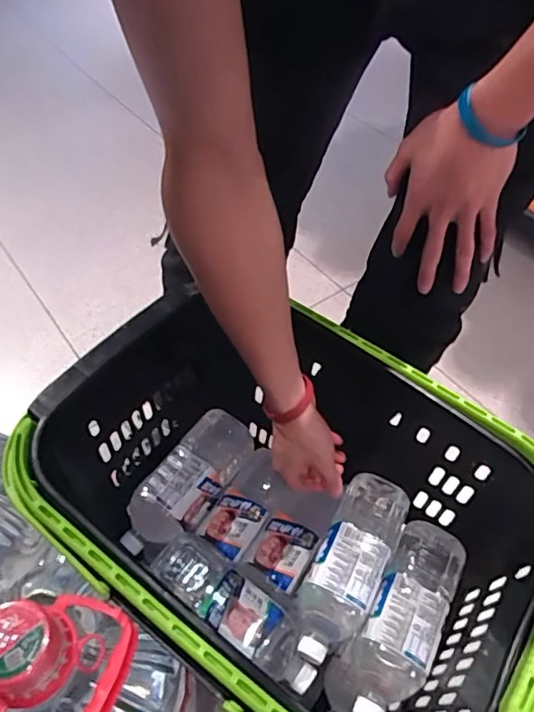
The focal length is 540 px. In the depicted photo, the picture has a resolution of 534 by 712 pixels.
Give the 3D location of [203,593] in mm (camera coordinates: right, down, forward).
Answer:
(-75, 281, 639)

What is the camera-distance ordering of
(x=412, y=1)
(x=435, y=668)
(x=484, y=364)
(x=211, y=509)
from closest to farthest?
(x=412, y=1), (x=435, y=668), (x=211, y=509), (x=484, y=364)

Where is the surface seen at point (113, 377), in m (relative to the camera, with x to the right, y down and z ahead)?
(-0.172, 0.024, 0.608)

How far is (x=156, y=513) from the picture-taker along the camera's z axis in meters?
0.747

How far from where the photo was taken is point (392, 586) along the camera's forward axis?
2.062 ft

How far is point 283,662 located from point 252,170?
0.538 m

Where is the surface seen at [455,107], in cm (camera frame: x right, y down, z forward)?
(17.0, -22.5, 48.8)

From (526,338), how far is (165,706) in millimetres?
1130

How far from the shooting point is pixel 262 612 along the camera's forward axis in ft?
2.063

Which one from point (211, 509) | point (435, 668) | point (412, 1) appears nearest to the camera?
point (412, 1)

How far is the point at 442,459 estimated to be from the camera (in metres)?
0.635

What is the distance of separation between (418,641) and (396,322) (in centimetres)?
36.2

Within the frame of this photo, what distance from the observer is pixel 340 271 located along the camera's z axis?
4.539 ft

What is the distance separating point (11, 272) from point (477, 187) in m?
1.345

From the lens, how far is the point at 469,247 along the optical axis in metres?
0.555

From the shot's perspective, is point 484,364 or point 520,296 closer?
point 484,364

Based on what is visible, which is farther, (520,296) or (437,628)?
(520,296)

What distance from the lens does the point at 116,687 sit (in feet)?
1.361

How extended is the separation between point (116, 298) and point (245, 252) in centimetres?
92.7

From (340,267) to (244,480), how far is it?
29.18 inches

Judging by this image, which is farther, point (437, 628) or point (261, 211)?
point (437, 628)

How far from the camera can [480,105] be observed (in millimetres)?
471

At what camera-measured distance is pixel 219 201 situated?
0.414 metres
